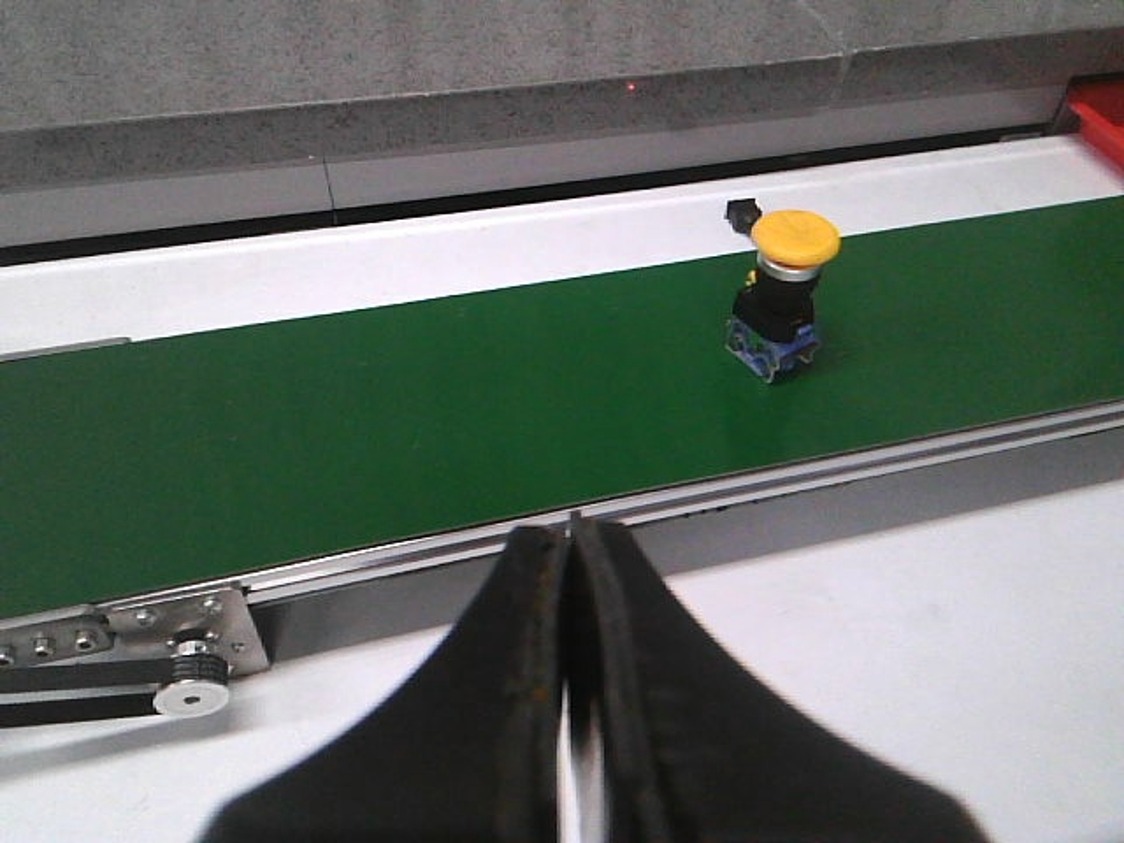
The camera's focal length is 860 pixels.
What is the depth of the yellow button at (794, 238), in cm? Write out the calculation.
Physical span ≈ 3.6 cm
Edge pixels: (754, 238), (840, 238)
Apparent span = 840 - 754 = 86 px
Depth = focal length × physical span / apparent span = 860 × 3.6 / 86 = 36.0 cm
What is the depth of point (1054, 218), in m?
0.51
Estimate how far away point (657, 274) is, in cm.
47.3
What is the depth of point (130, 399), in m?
0.40
